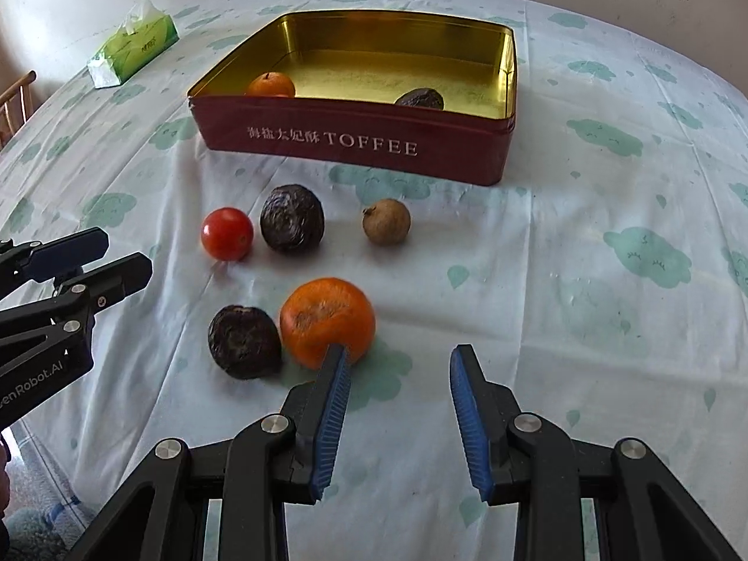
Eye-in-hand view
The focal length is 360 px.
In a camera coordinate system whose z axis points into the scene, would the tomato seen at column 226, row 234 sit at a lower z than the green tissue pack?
Yes

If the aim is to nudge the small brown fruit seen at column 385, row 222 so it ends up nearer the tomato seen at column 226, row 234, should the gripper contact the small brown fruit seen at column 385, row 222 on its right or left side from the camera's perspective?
Right

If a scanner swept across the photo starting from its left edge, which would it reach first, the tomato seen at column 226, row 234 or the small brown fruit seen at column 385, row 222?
The tomato

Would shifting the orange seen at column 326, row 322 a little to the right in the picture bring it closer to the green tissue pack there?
No

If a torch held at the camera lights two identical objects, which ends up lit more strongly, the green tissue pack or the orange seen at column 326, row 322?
The orange

